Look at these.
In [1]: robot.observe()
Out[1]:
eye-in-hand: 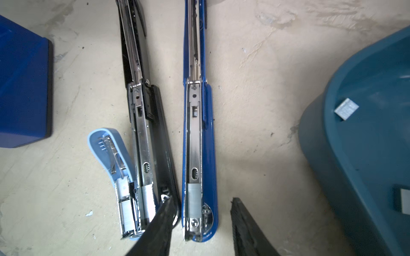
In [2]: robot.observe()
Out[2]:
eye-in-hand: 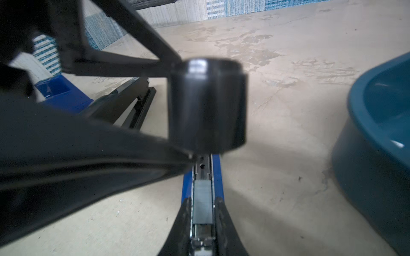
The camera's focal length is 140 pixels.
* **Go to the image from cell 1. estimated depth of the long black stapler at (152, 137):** 15.2 centimetres
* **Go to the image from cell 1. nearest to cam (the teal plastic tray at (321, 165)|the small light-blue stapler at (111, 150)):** the teal plastic tray
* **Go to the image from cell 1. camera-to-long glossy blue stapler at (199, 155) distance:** 13.2 centimetres
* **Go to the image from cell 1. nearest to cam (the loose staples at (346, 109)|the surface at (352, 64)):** the surface at (352, 64)
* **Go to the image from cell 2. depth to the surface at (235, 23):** 41.6 centimetres
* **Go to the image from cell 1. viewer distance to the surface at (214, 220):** 13.7 centimetres
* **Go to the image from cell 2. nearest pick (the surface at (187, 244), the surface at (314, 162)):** the surface at (187, 244)
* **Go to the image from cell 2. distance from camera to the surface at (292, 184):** 12.1 centimetres
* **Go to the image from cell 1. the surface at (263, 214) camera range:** 14.0 centimetres
